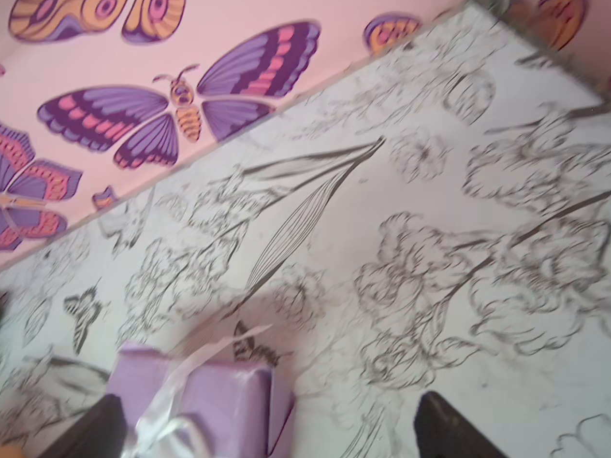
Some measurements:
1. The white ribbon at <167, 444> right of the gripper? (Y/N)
N
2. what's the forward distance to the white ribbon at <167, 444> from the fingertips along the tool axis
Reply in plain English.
About 6.7 cm.
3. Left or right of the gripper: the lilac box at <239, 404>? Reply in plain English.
Looks like left.
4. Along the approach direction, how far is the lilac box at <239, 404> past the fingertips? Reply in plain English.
The lilac box at <239, 404>: 7.4 cm.
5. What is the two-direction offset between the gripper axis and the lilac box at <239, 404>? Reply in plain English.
Aligning the claw with the lilac box at <239, 404> in the gripper's frame takes 1.9 cm to the left and 9.6 cm down.
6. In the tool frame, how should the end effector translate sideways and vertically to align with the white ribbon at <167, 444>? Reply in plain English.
You'd move 6.6 cm to the left and 12.3 cm down.
